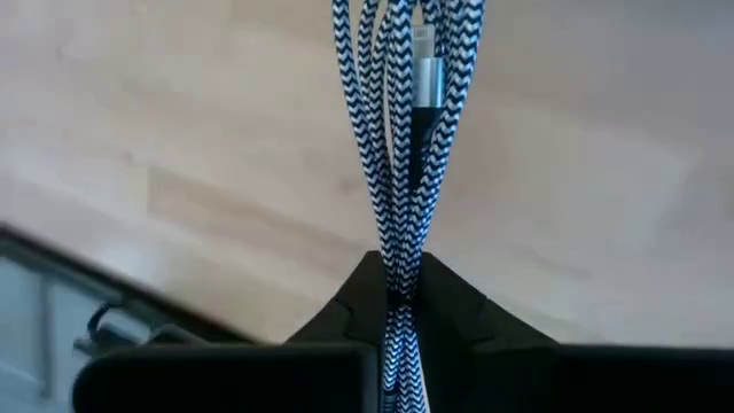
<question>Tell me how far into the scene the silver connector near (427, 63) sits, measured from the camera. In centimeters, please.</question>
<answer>~7.6 cm</answer>
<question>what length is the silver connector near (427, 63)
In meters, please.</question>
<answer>~0.017 m</answer>
